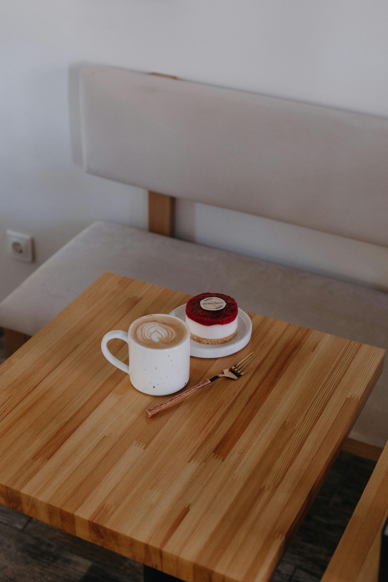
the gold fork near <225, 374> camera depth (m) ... 1.277
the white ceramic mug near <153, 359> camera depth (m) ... 1.196
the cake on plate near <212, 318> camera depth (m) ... 1.303
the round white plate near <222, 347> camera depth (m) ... 1.312
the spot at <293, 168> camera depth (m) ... 1.753
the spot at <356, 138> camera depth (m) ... 1.676
